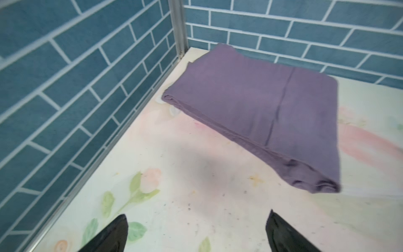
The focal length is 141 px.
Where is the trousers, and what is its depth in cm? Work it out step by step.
Position in the image: (261, 109)
Endpoints: (200, 57), (336, 148)
Size in the image = sqrt((336 - 200)^2 + (148 - 57)^2) = 164 px
Physical size: about 39.0 cm
Distance from the camera = focal length * physical size / size in the image = 141 * 39.0 / 164 = 33.5 cm
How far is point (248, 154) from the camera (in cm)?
27.1
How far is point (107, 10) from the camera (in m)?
0.269
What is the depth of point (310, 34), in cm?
34.0
